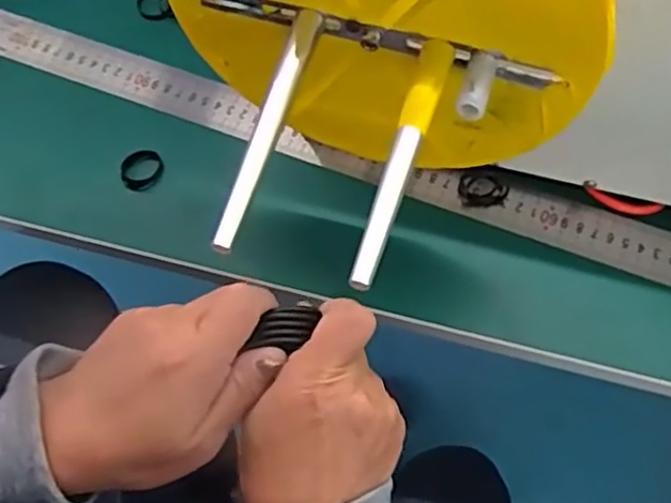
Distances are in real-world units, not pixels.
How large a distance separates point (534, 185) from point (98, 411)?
1.000 ft

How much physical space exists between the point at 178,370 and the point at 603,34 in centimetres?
21.7

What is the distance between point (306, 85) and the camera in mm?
361

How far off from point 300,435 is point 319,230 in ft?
0.615

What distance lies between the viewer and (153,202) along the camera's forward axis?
1.542 ft

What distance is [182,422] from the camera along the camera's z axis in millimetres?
294

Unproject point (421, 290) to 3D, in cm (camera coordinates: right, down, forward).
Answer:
(5.4, 2.5, 44.6)

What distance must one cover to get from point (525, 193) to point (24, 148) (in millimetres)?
342

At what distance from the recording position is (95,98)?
0.512m

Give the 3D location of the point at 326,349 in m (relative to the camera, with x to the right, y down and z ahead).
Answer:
(-0.004, 0.041, 0.298)

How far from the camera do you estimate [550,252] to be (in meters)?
0.446

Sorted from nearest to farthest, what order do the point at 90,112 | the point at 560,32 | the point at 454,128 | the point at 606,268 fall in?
the point at 560,32, the point at 454,128, the point at 606,268, the point at 90,112

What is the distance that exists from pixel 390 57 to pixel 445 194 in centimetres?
16.5

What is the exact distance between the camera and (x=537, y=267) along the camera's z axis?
1.455ft

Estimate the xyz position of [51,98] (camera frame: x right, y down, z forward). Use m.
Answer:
(-0.203, -0.109, 0.512)

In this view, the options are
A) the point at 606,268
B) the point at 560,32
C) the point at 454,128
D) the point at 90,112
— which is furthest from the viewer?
the point at 90,112

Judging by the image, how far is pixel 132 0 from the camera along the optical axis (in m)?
0.552

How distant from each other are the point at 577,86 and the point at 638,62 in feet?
0.213

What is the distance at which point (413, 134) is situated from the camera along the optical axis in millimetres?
286

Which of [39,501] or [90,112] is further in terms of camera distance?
[90,112]

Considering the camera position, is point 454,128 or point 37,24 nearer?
point 454,128

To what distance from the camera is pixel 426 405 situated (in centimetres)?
117.0

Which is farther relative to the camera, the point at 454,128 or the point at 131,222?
the point at 131,222
